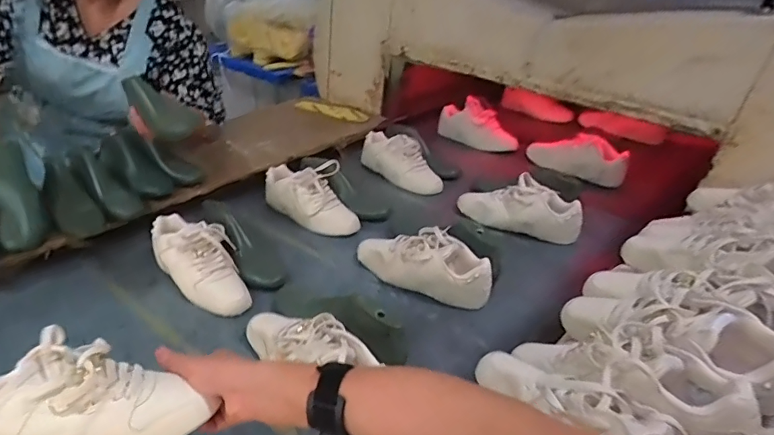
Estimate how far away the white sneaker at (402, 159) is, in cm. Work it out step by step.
Edge pixels: (365, 138), (443, 185)
Actual size across the line of sight ≈ 24.5 cm
Apparent size = sqrt((443 - 365)^2 + (185 - 138)^2) = 91 px
Focal length ≈ 480 px
Distance = focal length * actual size / apparent size = 480 * 24.5 / 91 = 129.2 cm
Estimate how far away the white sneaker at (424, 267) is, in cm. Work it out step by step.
Edge pixels: (358, 244), (491, 291)
Actual size across the line of sight ≈ 25.7 cm
Apparent size = sqrt((491 - 358)^2 + (291 - 244)^2) = 141 px
Distance = focal length * actual size / apparent size = 480 * 25.7 / 141 = 87.5 cm
